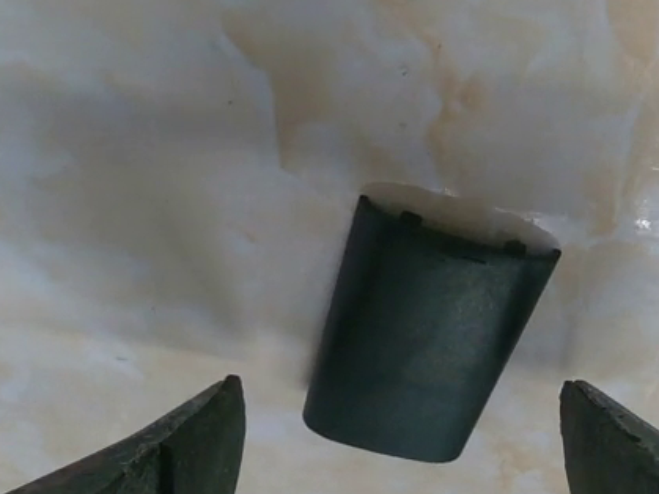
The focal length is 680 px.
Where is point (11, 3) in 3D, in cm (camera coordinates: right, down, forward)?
(-5.1, -3.9, 12.0)

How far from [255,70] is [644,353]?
3.85 inches

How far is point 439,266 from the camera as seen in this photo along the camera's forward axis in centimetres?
12.8

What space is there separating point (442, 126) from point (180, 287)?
6.9 cm

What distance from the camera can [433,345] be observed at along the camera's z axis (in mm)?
139

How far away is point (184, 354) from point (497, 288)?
7.9 centimetres

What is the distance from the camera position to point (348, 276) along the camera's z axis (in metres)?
0.14

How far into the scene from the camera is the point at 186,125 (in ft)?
0.42

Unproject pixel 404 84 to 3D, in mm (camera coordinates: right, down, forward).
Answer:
(13, -27, 114)

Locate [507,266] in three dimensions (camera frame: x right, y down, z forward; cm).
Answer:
(3.3, 0.4, 12.5)

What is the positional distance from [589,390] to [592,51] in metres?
0.06

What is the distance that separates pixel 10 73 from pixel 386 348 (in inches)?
3.36

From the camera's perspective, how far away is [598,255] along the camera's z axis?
0.415 ft

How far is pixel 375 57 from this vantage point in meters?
0.11

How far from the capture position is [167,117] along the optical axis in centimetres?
12.7

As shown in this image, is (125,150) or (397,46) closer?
(397,46)

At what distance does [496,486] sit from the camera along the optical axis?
0.584 ft

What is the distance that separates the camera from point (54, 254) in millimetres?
153

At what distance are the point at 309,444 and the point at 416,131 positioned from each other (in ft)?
0.32

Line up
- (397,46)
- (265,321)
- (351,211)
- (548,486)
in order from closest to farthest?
(397,46) < (351,211) < (265,321) < (548,486)

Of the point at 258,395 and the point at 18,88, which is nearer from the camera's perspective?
the point at 18,88

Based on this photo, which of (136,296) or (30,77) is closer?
(30,77)

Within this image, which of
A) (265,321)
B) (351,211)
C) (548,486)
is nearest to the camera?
(351,211)
